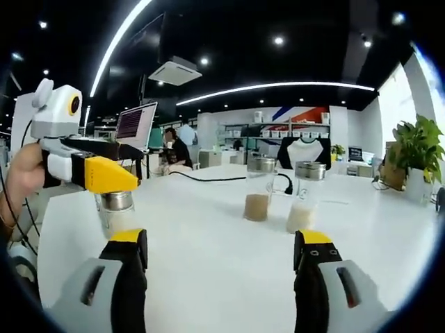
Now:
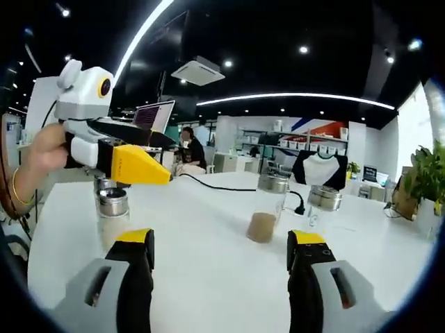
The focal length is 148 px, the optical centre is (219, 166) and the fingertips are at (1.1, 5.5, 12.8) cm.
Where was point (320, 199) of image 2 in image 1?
[306, 171]
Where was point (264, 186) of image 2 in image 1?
[253, 167]
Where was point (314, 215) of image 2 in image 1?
[303, 189]
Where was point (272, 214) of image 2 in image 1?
[264, 194]
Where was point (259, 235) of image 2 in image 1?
[255, 215]
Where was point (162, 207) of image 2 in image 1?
[158, 203]
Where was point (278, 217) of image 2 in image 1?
[270, 198]
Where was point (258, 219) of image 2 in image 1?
[251, 201]
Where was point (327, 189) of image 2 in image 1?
[313, 163]
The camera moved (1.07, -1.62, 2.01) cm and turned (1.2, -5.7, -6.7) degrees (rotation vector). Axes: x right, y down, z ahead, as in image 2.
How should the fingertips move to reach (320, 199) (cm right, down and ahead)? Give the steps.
Same point in image 1: (306, 171)
Lens distortion: too large to triangulate
Estimated depth ≈ 16.2 cm
Right of the camera ≈ 13.5 cm
Down from the camera ≈ 4.5 cm
Offset = (right, down, depth) - fingertips = (13.5, 4.5, 16.2) - (1.1, 5.5, 12.8) = (12.4, -1.0, 3.4) cm
Between the fingers? no
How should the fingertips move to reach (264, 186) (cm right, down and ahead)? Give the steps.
Same point in image 1: (253, 167)
Lens distortion: small
Without the rotation = (253, 167) rotated by (-1.2, 5.7, 6.7) degrees = (268, 175)
Disparity in y = 175 - 186 = -11 px
Pixels from centre = 175 - 166 = 9 px
Depth = (focal length * move down - pixels from centre * move ahead) / disparity = (148 * (-1.62) - 9 * 2.01) / (-11) = (-239.76 - 18.09) / (-11) = -257.85 / (-11) = 23.4 cm
Right of the camera ≈ 7.4 cm
Down from the camera ≈ 3.3 cm
Offset = (right, down, depth) - fingertips = (7.4, 3.3, 23.4) - (1.1, 5.5, 12.8) = (6.3, -2.2, 10.6) cm
Between the fingers? no
